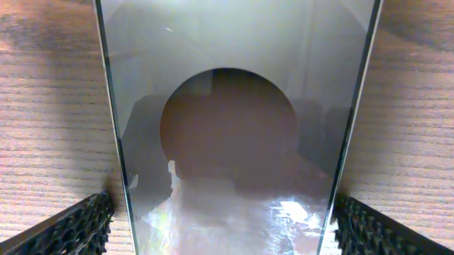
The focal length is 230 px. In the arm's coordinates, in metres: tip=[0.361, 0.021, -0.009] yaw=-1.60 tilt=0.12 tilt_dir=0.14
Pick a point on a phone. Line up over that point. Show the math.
Phone: pixel (235, 73)
Going straight down, the gripper lands at: (226, 209)
Error right in the picture ≈ 0.003 m
Error up in the picture ≈ 0.055 m
Picture right, in the arm's axes = (cos(yaw), sin(yaw)) = (cos(-1.60), sin(-1.60)) = (-0.029, -1.000)
Picture up, in the arm's axes = (-sin(yaw), cos(yaw)) = (1.000, -0.029)
Move = error right × picture right + error up × picture up = 0.003 × (-0.029, -1.000) + 0.055 × (1.000, -0.029) = (0.055, -0.005) m
Goal = tip + move = (0.361, 0.021) + (0.055, -0.005) = (0.416, 0.016) m
Distance to move = √(0.055² + (-0.005)²) = 0.055 m
Already lined up (within 0.02 m)? 0.055 ≥ 0.02, so no
